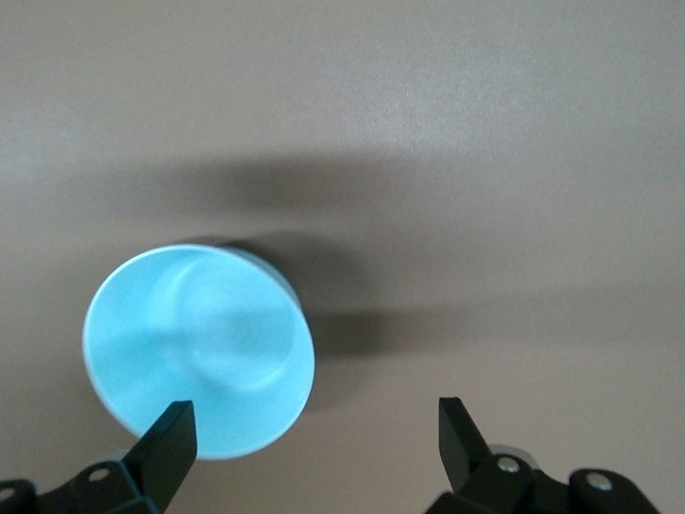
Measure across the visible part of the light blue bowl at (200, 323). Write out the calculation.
Actual size: about 12.1 cm
Edge pixels: (84, 339), (314, 362)
Apparent size = sqrt((314 - 84)^2 + (362 - 339)^2) = 231 px
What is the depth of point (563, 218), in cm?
23.0
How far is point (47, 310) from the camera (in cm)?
25.8
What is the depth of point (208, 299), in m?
0.25
